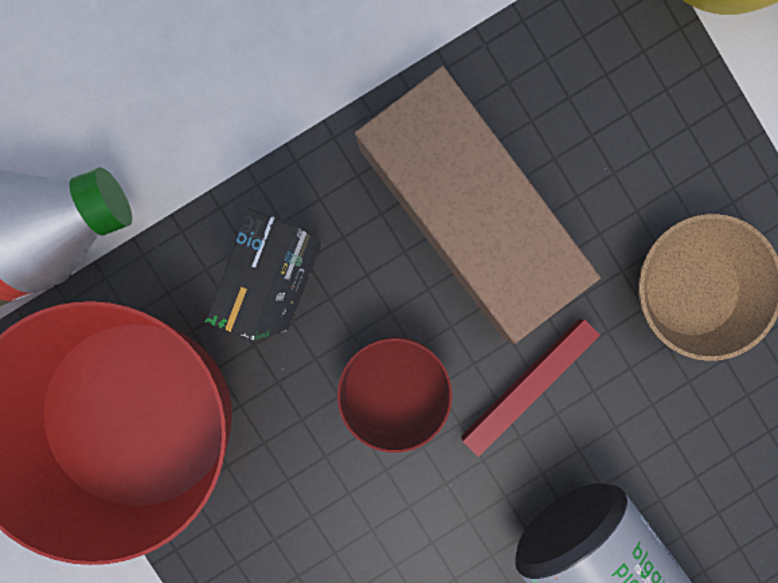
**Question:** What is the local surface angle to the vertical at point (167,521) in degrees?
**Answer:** 12°.

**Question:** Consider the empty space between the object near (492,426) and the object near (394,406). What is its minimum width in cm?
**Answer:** 1.7 centimeters.

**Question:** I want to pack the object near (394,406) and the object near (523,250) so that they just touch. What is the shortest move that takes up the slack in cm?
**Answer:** 3.4 centimeters.

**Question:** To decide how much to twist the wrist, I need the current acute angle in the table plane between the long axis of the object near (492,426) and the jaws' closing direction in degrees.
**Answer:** 43°.

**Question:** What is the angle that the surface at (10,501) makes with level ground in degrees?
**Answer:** 78°.

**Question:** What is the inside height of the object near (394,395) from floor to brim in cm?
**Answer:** 2.5 centimeters.

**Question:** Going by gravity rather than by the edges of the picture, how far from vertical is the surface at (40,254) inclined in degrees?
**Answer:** 36°.

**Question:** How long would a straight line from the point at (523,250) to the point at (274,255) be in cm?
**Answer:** 11.7 centimeters.

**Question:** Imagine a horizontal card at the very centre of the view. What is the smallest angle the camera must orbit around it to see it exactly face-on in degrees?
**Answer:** 2°.

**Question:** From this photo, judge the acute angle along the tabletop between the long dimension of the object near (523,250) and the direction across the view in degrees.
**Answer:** 53°.

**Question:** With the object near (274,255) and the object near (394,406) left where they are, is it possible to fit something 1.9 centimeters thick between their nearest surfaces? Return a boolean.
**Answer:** True

